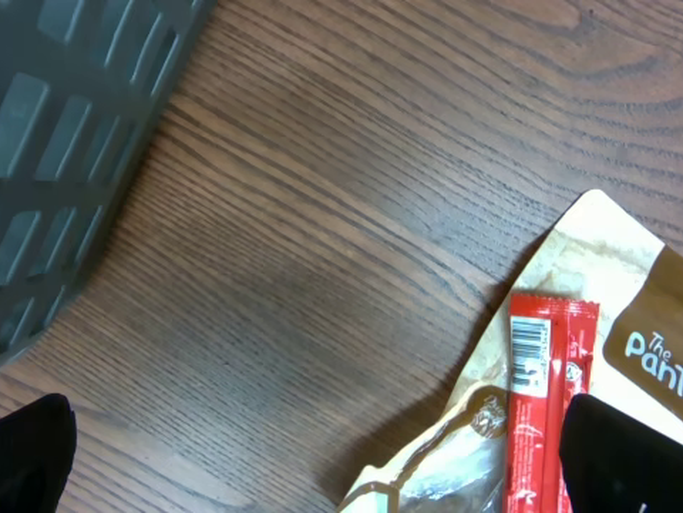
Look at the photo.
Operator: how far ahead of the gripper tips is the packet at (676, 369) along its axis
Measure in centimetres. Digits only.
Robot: 8.5
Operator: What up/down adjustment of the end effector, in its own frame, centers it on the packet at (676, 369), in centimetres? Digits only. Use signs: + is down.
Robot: 5.7
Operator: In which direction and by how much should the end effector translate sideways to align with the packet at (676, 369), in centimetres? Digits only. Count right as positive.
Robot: 15.8
